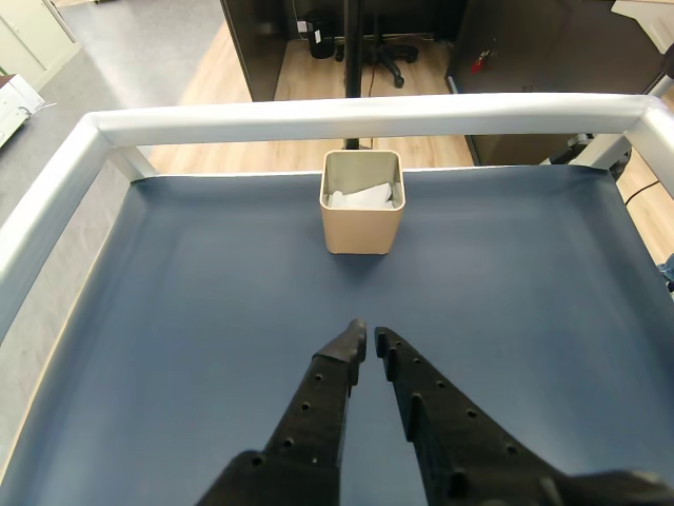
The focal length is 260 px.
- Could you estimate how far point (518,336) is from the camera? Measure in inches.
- Roughly 9.6 in from the viewpoint.
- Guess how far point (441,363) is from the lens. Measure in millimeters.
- The depth is 236 mm.
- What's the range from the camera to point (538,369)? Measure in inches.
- I'd say 9.1 in.
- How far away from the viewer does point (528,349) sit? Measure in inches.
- Point (528,349) sits about 9.4 in away.
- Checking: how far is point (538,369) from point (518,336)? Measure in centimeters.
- Straight line: 3.0 cm.
